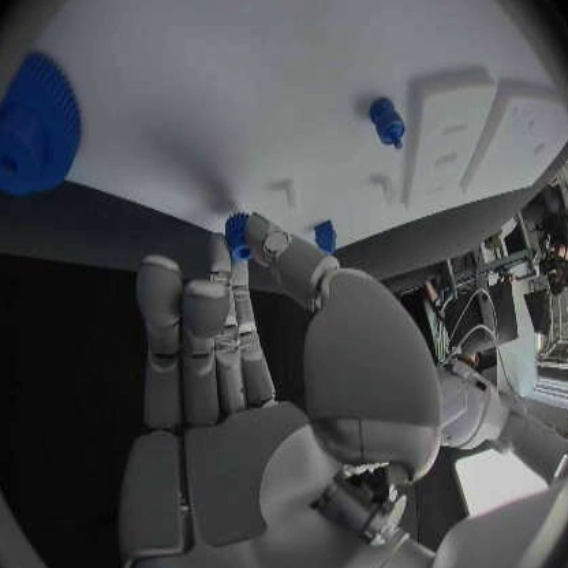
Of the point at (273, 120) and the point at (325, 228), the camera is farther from the point at (325, 228).
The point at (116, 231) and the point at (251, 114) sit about 5.5 in from each other.
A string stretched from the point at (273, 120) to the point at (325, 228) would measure 4.2 in.
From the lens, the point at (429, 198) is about 5.8 in away.
